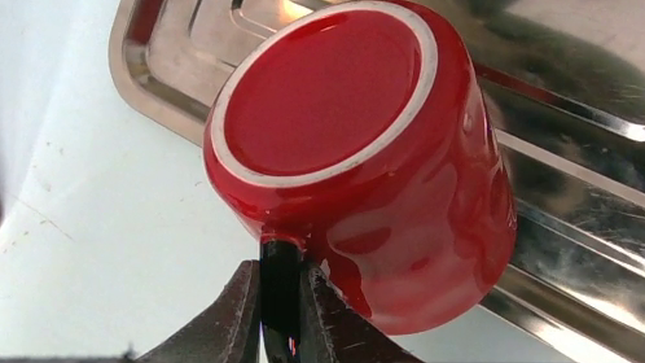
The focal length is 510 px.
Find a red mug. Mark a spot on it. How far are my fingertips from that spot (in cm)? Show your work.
Where the fingertips would meet: pixel (281, 273), depth ≈ 14.9 cm
Red mug: pixel (352, 151), depth ≈ 12.6 cm
Ahead = object depth - fingertip depth = 12.6 - 14.9 = -2.3 cm
Right of the fingertips ≈ 1.8 cm
Down from the fingertips ≈ -3.3 cm
Distance = sqrt(ahead^2 + right^2 + down^2) = sqrt((-2.3)^2 + 1.8^2 + (-3.3)^2) = 4.4 cm
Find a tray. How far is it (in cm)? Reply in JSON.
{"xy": [574, 25], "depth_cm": 19.5}
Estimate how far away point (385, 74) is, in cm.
13.2
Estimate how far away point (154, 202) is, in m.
0.293
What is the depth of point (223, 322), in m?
0.097
